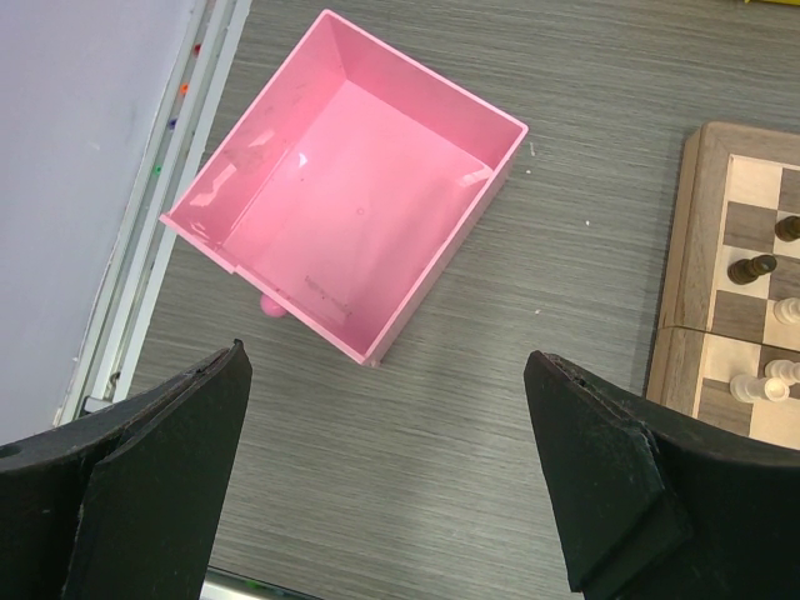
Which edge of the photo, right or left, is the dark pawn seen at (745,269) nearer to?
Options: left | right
right

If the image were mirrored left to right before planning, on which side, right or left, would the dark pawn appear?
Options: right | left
left

